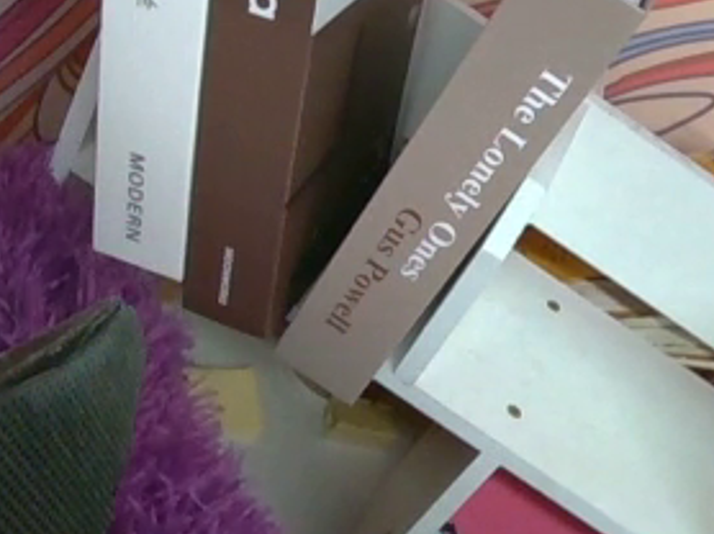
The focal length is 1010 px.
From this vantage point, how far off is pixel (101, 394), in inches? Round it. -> 5
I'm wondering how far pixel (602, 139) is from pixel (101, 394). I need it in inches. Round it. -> 17
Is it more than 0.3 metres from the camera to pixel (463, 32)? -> yes
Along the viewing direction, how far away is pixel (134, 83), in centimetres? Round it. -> 39
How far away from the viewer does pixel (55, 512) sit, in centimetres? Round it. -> 12
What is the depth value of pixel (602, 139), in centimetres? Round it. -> 52
